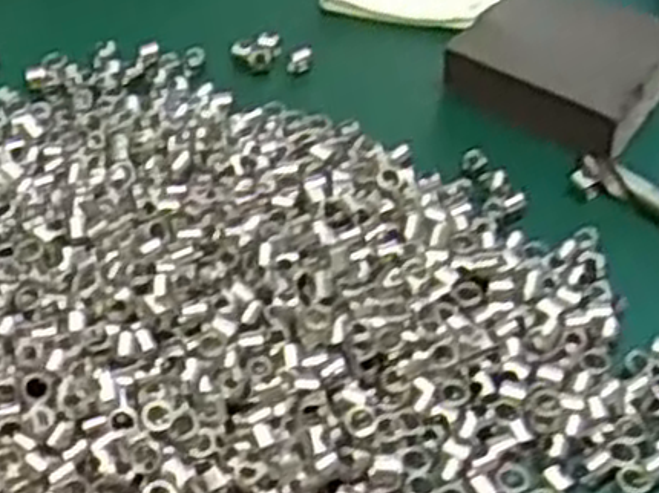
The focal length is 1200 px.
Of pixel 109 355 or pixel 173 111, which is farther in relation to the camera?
pixel 173 111

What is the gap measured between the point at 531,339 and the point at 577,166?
0.10 metres

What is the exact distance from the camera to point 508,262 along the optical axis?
45.0 cm

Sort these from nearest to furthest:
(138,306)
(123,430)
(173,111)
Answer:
(123,430) < (138,306) < (173,111)

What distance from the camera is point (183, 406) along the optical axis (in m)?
0.39

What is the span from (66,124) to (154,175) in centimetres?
6.3

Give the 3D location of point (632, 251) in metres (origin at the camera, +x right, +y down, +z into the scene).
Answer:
(0.116, 0.002, 0.471)

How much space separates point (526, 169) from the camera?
49.6 cm

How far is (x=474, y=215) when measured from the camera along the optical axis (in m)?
0.47

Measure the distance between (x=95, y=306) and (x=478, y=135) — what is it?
0.18m

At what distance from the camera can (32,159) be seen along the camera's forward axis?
49.2cm

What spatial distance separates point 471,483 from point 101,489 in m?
0.12

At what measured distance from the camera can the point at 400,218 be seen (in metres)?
0.46

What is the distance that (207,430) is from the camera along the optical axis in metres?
0.39

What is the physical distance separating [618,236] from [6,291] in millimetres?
234

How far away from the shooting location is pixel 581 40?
518mm

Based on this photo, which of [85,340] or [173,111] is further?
[173,111]

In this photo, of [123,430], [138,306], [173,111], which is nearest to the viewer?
[123,430]

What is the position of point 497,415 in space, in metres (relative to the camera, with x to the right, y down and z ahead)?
(0.055, 0.056, 0.404)

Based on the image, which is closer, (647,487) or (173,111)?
(647,487)

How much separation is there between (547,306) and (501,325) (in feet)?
0.06

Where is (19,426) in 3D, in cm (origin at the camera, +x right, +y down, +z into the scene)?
(-10.2, 6.0, 38.9)

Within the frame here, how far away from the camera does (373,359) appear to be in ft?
1.35
